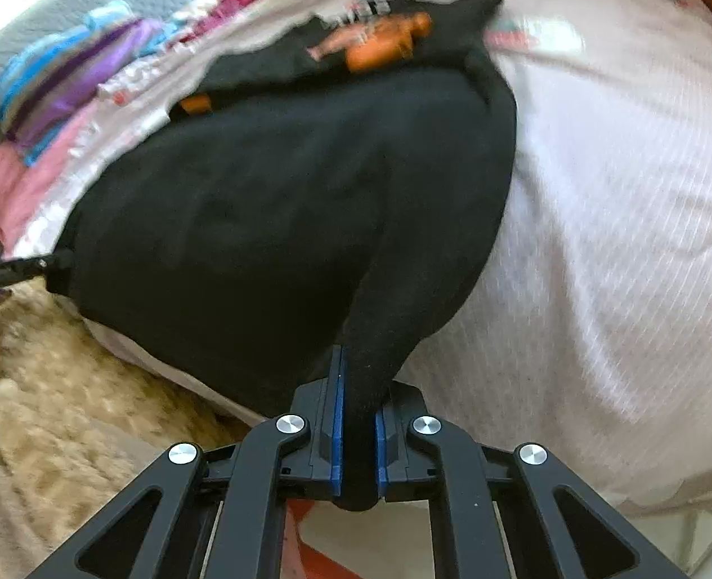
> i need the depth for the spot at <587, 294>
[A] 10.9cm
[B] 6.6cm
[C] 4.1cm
[A] 10.9cm
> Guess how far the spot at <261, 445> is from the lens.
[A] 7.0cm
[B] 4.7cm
[A] 7.0cm
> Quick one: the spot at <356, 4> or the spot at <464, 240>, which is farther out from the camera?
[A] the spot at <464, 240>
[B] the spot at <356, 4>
[B] the spot at <356, 4>
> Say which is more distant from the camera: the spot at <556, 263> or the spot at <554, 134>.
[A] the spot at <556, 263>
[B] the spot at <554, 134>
[B] the spot at <554, 134>
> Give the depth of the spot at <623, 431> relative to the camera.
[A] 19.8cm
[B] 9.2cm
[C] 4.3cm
[B] 9.2cm
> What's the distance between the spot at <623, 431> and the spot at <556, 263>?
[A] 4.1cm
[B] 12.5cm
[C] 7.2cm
[C] 7.2cm
